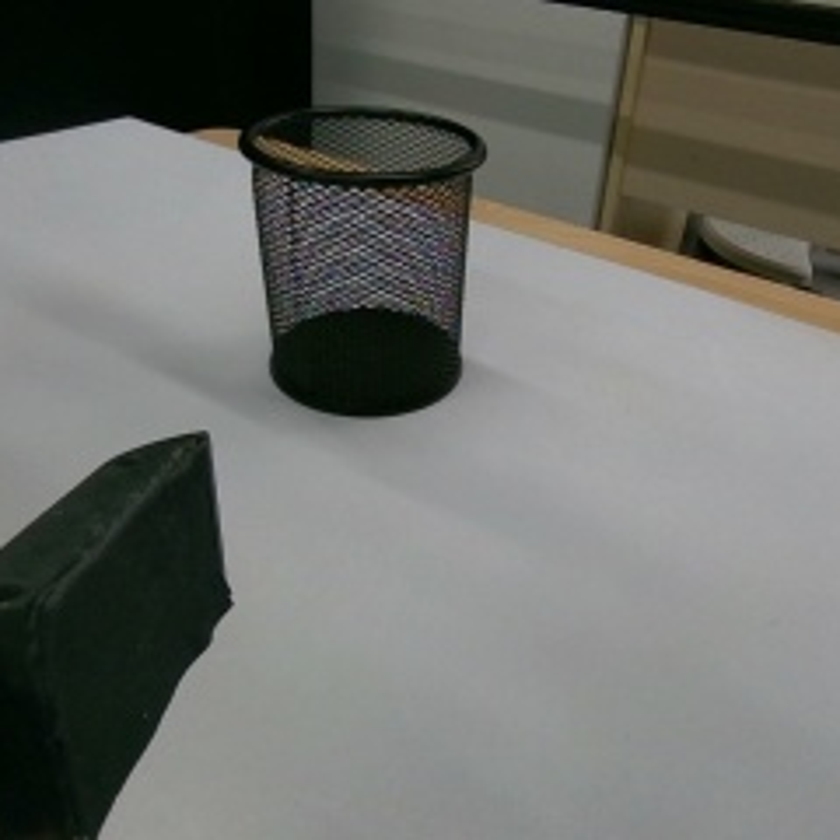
The depth of the cup is eleven inches.
A gripper closing on the cup needs an opening of about three inches.
The estimate for the length of the cup is five inches.
